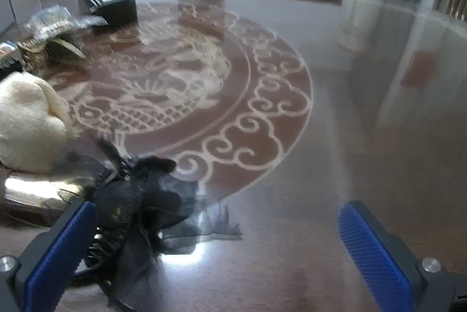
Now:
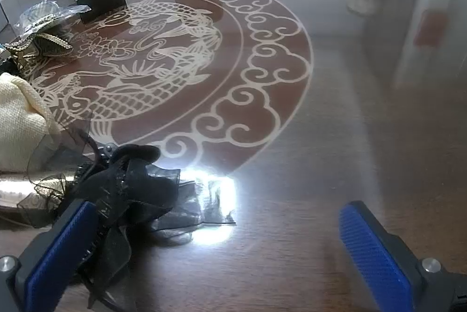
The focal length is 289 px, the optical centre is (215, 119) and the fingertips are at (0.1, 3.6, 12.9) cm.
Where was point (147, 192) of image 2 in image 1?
[167, 201]
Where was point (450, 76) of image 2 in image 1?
[432, 116]
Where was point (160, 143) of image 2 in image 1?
[174, 159]
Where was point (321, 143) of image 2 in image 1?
[319, 170]
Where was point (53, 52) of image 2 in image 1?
[64, 58]
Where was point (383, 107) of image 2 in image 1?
[371, 142]
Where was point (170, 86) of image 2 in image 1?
[182, 108]
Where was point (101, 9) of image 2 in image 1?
[114, 23]
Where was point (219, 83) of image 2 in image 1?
[228, 109]
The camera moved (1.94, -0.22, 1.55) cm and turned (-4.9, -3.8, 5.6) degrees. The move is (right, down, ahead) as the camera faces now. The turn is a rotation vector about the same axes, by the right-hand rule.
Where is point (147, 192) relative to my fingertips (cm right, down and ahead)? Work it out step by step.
Match in image 1: (167, 201)
Lens distortion: small
Without the rotation = (167, 201) rotated by (4.9, 3.8, -5.6) degrees = (194, 178)
Disparity in x = 194 − 147 = 47 px
Pixels from centre = 194 − 215 = -21 px
Depth = (focal length × move right − pixels from centre × move ahead) ÷ disparity = (289 × 1.94 − (-21) × 1.55) ÷ 47 = (560.66 − (-32.55)) ÷ 47 = 593.21 ÷ 47 = 12.6 cm
Right of the camera ≈ -3.1 cm
Down from the camera ≈ 3.4 cm
Offset = (right, down, depth) − fingertips = (-3.1, 3.4, 12.6) − (0.1, 3.6, 12.9) = (-3.2, -0.2, -0.3) cm
Would the fingertips close on that exact spot? maybe
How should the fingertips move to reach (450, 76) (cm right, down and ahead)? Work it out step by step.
Match in image 1: (432, 116)
Lens distortion: too large to triangulate
Depth by eye ≈ 18.1 cm
Right of the camera ≈ 19.9 cm
Down from the camera ≈ -3.6 cm
Offset = (right, down, depth) − fingertips = (19.9, -3.6, 18.1) − (0.1, 3.6, 12.9) = (19.8, -7.2, 5.2) cm
Would the fingertips close on that exact spot? no
